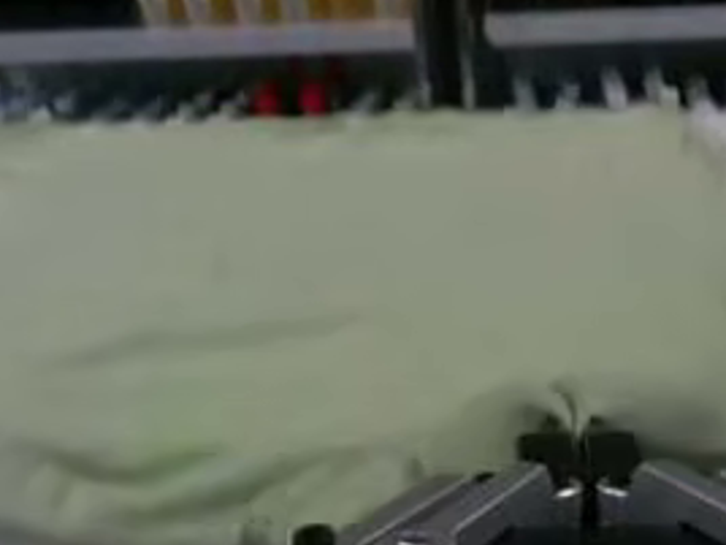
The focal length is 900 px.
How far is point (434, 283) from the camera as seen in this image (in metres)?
0.451

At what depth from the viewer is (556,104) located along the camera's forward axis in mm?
1446

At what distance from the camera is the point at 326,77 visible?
1587 millimetres

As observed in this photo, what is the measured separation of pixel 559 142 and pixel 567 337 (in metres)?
0.255

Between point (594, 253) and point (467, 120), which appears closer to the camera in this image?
point (594, 253)

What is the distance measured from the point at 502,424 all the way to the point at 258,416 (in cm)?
9.7

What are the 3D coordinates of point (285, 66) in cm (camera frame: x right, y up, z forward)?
(-12.8, 36.6, 165.3)

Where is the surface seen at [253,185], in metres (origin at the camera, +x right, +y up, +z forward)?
(-0.065, 0.055, 0.595)

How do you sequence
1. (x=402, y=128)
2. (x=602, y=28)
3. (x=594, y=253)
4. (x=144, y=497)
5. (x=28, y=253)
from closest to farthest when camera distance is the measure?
(x=144, y=497) < (x=594, y=253) < (x=28, y=253) < (x=402, y=128) < (x=602, y=28)

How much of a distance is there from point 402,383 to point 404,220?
166mm

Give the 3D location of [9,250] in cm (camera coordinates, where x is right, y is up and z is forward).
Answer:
(-18.9, 1.3, 54.7)

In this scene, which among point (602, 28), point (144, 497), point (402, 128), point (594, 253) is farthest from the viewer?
point (602, 28)

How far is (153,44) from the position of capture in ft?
4.818

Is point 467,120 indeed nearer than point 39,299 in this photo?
No

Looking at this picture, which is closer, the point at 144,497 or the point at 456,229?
the point at 144,497

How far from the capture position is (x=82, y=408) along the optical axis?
388mm

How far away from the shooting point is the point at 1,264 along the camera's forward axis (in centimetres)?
52.8

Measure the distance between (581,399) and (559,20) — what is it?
42.02 inches

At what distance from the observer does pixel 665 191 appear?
51.3cm

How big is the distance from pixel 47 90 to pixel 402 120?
1.257 meters

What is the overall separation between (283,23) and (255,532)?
122.5 cm

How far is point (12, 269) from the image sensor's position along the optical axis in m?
0.522

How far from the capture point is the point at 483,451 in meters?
0.319
